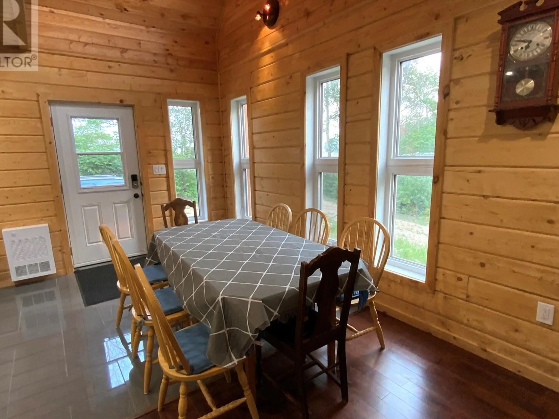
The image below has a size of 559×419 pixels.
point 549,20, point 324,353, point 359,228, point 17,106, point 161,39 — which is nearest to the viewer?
point 549,20

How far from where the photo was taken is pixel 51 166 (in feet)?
10.9

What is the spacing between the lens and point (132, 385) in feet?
5.74

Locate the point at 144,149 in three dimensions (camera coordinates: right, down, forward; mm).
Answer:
(-1670, -747, 3840)

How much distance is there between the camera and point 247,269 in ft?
5.11

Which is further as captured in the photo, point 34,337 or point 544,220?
point 34,337

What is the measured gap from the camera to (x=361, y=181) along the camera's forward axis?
8.26 ft

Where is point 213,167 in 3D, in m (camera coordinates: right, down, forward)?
(-0.94, -0.60, 4.40)

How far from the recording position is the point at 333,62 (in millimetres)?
2608

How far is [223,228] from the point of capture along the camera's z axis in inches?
97.0

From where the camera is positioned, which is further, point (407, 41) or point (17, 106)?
point (17, 106)

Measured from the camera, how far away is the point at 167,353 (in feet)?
4.22

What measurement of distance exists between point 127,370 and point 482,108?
2591 millimetres

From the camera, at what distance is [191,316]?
5.97 ft

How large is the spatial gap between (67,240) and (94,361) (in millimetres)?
2009

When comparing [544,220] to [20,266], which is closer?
[544,220]

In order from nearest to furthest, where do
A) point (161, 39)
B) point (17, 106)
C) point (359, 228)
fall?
1. point (359, 228)
2. point (17, 106)
3. point (161, 39)

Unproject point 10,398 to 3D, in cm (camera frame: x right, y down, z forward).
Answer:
(-148, 104, 167)

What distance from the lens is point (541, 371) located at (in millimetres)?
1690

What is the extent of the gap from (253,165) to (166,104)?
1365 mm

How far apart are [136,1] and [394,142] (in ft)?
10.3

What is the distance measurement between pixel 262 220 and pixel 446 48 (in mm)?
2544

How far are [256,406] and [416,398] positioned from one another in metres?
0.83
